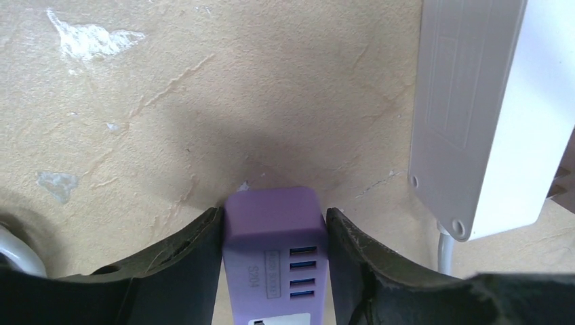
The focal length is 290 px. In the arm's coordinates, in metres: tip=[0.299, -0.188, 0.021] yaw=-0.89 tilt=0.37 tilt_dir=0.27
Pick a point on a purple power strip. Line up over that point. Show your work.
Purple power strip: at (276, 231)
Where the gripper would land: (276, 214)
Offset right in the picture ≈ -0.003 m
Offset up in the picture ≈ 0.010 m (as if seen from straight overhead; perspective puts the point's pixel below the landing spot)
Picture right, in the arm's axes = (cos(yaw), sin(yaw)) = (cos(-0.89), sin(-0.89)) = (0.629, -0.777)
Picture up, in the arm's axes = (-sin(yaw), cos(yaw)) = (0.777, 0.629)
Move = offset right × picture right + offset up × picture up = -0.003 × (0.629, -0.777) + 0.010 × (0.777, 0.629) = (0.006, 0.009) m
Target = tip + move = (0.299, -0.188) + (0.006, 0.009) = (0.305, -0.179) m
Distance to move = √(0.006² + 0.009²) = 0.011 m
Lined up before the move (within 0.02 m)? 0.011 < 0.02, so yes
